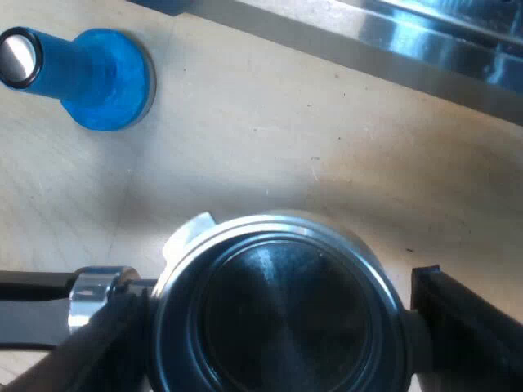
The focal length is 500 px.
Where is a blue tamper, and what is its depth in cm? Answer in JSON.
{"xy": [100, 73], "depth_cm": 23.0}
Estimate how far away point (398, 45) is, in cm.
17.6
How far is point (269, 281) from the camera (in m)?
0.12
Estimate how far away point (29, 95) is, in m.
0.28
